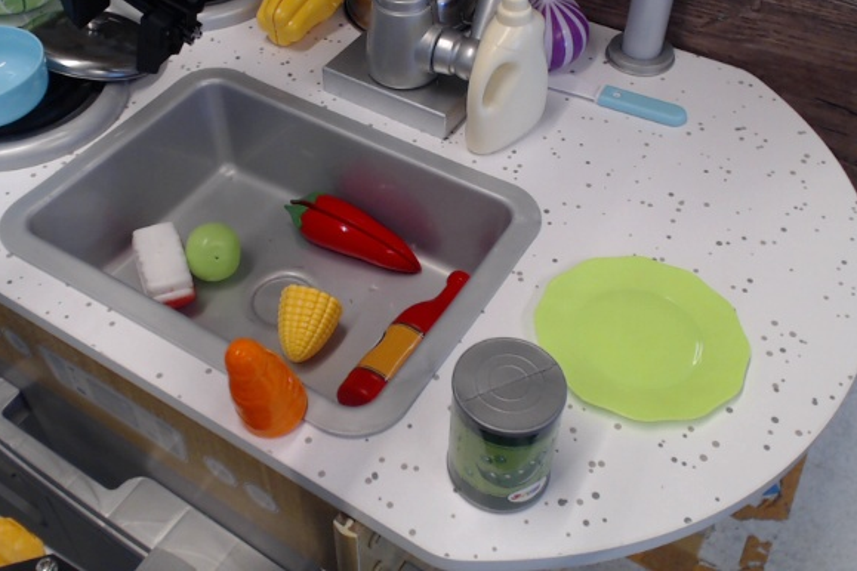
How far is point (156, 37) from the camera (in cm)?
48.4
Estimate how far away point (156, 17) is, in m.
0.474
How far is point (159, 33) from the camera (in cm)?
47.9
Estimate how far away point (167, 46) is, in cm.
48.9
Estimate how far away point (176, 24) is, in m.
0.482
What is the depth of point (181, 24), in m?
0.480
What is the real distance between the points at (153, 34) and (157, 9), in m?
0.014
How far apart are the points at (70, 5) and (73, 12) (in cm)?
0.8
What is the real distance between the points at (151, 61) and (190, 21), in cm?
4.2
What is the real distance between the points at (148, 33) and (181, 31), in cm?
1.7
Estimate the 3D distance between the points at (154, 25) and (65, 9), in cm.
7.3
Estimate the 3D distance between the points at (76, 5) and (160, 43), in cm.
6.7
